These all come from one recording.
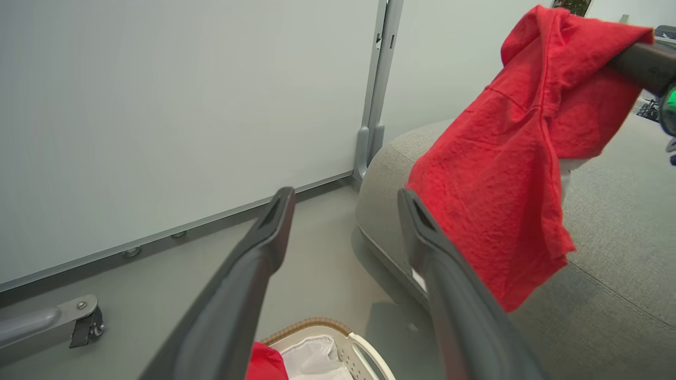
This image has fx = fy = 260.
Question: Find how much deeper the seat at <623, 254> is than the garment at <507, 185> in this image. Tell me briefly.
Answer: 102 mm.

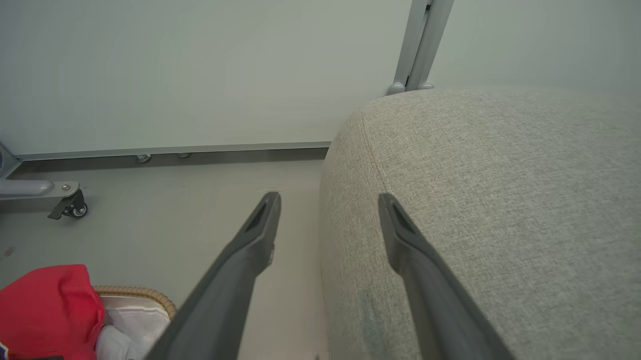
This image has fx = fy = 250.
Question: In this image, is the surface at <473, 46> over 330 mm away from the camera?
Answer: Yes.

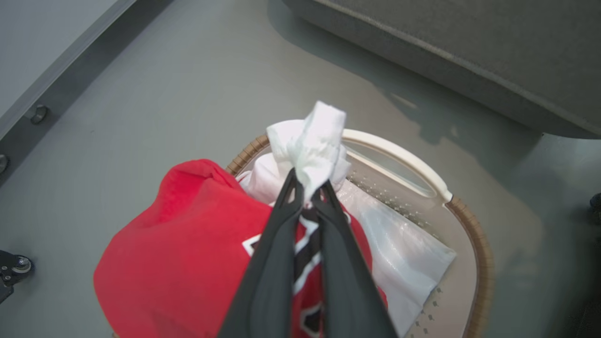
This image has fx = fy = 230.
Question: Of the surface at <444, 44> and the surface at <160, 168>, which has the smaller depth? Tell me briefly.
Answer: Looks like the surface at <444, 44>.

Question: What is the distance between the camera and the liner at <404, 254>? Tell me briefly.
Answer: About 237 mm from the camera.

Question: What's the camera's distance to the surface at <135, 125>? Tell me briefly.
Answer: Roughly 384 mm.

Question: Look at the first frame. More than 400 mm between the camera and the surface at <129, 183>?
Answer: Yes.

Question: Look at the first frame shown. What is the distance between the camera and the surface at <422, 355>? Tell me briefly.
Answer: Depth: 508 mm.

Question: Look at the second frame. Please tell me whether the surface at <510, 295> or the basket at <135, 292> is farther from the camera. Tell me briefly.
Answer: The basket at <135, 292> lies farther out.

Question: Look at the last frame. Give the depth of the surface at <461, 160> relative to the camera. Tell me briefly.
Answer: I'd say 354 mm.

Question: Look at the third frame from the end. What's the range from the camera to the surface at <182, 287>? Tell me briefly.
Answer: It's roughly 569 mm from the lens.

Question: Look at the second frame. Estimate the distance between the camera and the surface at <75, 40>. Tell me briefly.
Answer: About 427 mm.

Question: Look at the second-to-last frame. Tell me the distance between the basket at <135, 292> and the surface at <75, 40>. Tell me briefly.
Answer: approx 477 mm

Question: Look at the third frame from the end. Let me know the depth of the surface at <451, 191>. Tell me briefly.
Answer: It's 230 mm away.

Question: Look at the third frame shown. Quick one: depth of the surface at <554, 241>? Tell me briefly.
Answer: I'd estimate 317 mm.

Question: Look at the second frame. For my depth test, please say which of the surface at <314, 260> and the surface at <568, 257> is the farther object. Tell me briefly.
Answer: The surface at <314, 260>.

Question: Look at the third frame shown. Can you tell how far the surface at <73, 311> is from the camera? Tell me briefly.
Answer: Depth: 307 mm.

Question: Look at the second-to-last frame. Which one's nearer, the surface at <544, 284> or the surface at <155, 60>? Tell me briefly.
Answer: the surface at <544, 284>

